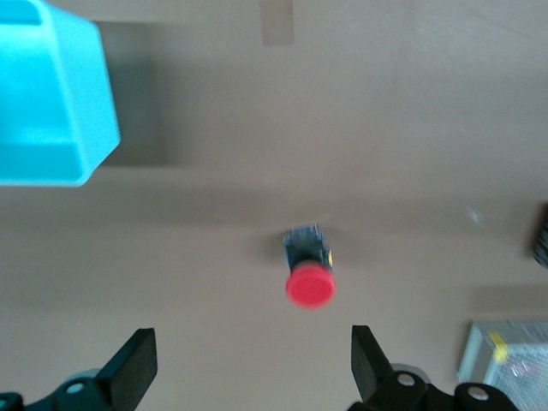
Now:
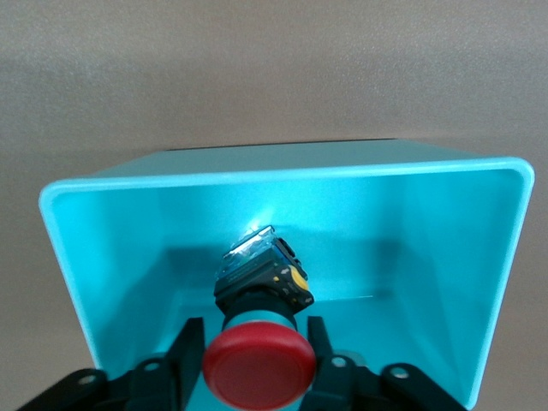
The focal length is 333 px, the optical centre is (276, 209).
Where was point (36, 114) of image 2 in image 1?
out of view
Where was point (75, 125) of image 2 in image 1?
out of view
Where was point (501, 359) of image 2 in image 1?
[218, 208]
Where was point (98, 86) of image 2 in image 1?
out of view
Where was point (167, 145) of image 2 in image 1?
out of view
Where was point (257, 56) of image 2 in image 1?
out of view
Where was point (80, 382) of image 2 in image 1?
on the gripper
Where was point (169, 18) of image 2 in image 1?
out of view
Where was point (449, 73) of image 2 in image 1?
out of view
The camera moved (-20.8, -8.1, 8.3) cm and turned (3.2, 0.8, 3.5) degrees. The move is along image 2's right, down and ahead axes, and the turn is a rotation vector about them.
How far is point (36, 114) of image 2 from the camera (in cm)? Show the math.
In image 1: out of view, so can't triangulate
Depth ≈ 14.9 cm
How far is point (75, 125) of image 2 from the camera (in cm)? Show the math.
In image 1: out of view, so can't triangulate
Depth ≈ 15.2 cm
